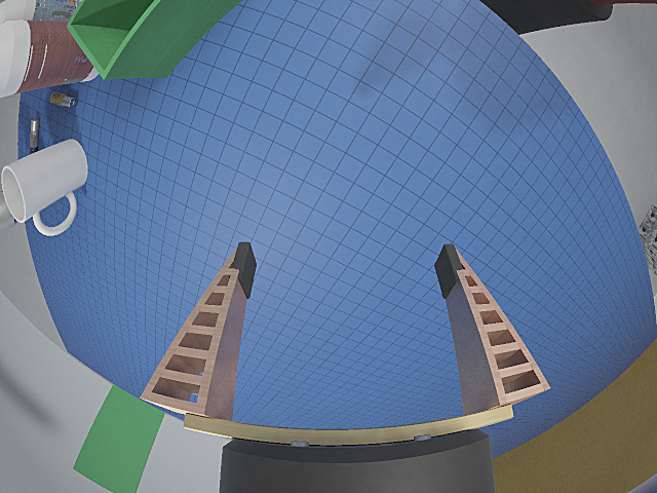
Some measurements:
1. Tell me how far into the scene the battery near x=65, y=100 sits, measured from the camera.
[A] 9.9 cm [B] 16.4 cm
[B] 16.4 cm
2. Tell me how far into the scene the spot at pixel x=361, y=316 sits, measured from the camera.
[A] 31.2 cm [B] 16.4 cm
[A] 31.2 cm
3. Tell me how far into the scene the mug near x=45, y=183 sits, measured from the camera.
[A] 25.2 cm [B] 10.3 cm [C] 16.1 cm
[C] 16.1 cm
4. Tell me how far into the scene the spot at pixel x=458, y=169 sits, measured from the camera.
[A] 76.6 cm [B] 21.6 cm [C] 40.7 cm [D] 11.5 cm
[B] 21.6 cm
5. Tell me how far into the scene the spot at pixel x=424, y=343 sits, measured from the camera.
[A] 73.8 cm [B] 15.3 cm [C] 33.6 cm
[C] 33.6 cm
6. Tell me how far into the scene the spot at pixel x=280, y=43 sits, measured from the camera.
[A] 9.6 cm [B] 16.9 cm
[B] 16.9 cm
